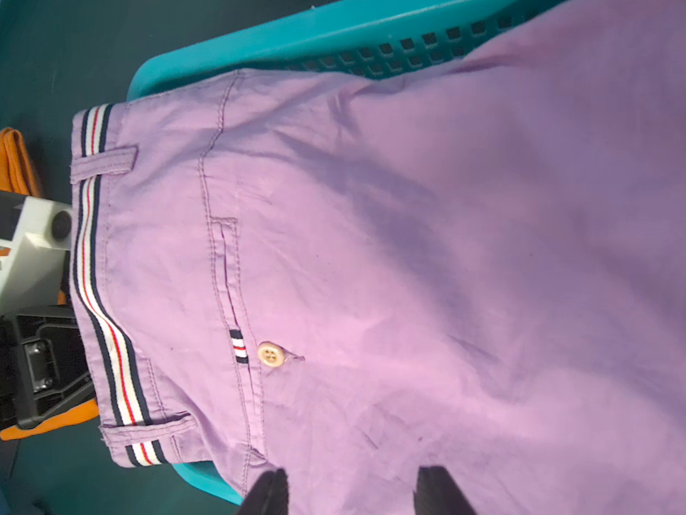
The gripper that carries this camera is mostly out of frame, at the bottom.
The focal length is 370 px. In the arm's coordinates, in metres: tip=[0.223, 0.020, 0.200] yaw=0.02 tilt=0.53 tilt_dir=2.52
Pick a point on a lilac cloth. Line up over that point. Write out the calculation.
Lilac cloth: at (444, 257)
Going straight down, the gripper lands at: (417, 391)
Error right in the picture ≈ 0.009 m
Error up in the picture ≈ 0.054 m
Picture right, in the arm's axes = (cos(yaw), sin(yaw)) = (cos(0.02), sin(0.02)) = (1.000, 0.020)
Picture up, in the arm's axes = (-sin(yaw), cos(yaw)) = (-0.020, 1.000)
Move = error right * picture right + error up * picture up = 0.009 * (1.000, 0.020) + 0.054 * (-0.020, 1.000) = (0.008, 0.054) m
Goal = tip + move = (0.223, 0.020) + (0.008, 0.054) = (0.231, 0.074) m
Length of the move = sqrt(0.008^2 + 0.054^2) = 0.055 m
Lined up before the move (within 0.02 m)? 0.055 >= 0.02, so no
